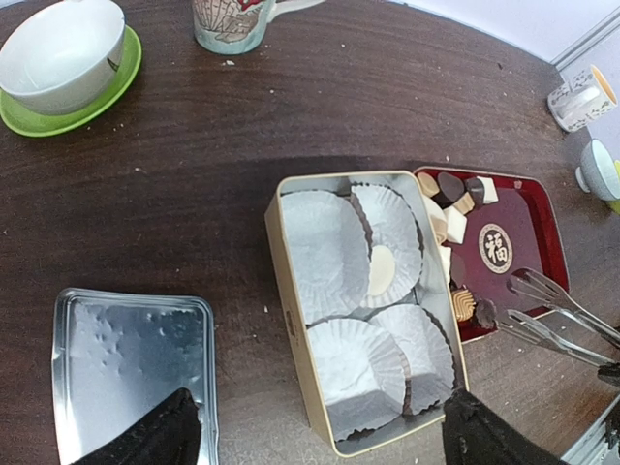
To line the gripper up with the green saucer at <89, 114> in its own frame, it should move 194 millimetres left and 97 millimetres up.
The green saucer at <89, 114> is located 277 millimetres from the end effector's fingertips.
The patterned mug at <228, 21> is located 303 millimetres from the end effector's fingertips.
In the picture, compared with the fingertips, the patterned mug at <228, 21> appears higher.
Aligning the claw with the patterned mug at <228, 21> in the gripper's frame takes 85 millimetres left and 169 millimetres up.
